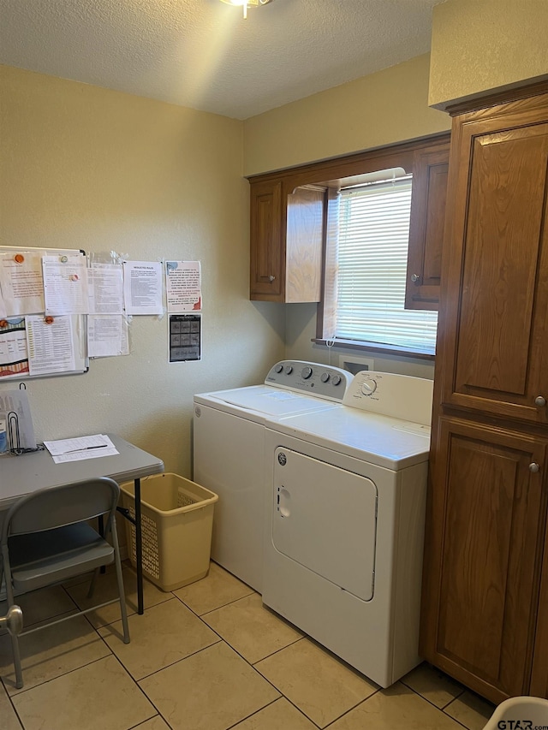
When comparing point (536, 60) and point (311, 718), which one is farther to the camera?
point (311, 718)

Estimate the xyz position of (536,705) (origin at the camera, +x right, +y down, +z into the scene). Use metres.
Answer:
(0.79, 1.02, 1.60)

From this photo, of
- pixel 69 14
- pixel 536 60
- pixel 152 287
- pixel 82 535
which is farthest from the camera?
pixel 152 287

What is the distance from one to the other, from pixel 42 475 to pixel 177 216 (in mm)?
1512

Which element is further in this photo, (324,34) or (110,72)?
(110,72)

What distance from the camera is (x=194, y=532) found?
2.69 metres

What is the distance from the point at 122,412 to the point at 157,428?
9.5 inches

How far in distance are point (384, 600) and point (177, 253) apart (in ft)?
6.53

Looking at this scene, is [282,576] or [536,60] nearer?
[536,60]

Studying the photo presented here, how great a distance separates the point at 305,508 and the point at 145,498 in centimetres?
113

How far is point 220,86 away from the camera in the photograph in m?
2.51

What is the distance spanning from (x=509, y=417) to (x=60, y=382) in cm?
200

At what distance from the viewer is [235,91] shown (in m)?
2.59

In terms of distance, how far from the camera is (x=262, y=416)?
247 centimetres

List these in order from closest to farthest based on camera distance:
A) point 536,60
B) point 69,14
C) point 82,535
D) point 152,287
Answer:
point 536,60, point 69,14, point 82,535, point 152,287

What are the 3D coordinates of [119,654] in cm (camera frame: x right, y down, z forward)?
(-64, 120, 220)

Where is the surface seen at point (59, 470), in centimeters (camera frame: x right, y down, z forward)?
(-90, 44, 223)

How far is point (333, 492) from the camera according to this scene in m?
2.09

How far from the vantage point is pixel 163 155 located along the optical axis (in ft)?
9.15

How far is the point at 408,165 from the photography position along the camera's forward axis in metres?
2.32

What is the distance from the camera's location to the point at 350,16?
185 centimetres

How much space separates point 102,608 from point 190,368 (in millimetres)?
1299

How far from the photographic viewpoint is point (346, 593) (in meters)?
2.09
